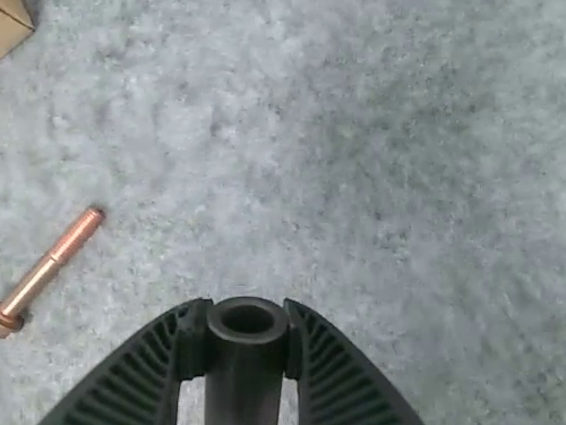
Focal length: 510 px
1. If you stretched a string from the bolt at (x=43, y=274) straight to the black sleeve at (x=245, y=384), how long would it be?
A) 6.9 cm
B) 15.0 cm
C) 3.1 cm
B) 15.0 cm
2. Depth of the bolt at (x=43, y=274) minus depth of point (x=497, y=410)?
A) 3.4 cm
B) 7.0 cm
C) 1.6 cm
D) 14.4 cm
A) 3.4 cm
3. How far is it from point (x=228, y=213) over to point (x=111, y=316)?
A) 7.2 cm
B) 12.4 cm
A) 7.2 cm
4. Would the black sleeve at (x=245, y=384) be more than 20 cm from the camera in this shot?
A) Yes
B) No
B) No
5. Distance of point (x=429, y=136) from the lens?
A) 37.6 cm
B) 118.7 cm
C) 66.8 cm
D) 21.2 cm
D) 21.2 cm
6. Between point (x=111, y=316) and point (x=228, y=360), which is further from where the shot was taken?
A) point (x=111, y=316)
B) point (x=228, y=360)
A) point (x=111, y=316)
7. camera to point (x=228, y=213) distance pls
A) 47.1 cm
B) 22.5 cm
B) 22.5 cm
